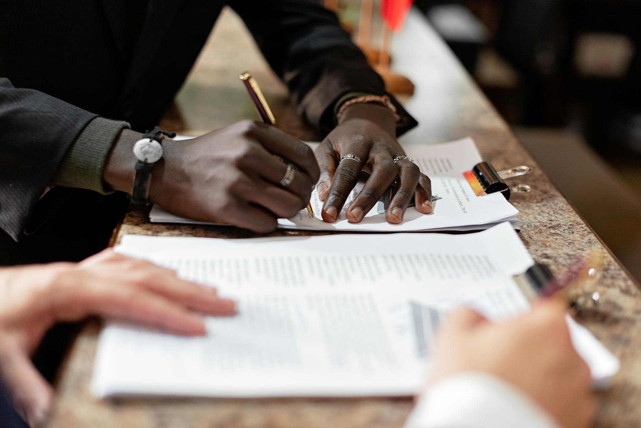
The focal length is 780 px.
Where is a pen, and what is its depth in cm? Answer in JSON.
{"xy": [262, 107], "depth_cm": 58.3}
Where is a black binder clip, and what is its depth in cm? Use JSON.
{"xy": [495, 179], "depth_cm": 61.7}
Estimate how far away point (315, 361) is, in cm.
43.5
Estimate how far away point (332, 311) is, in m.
0.466
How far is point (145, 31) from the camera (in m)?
0.712
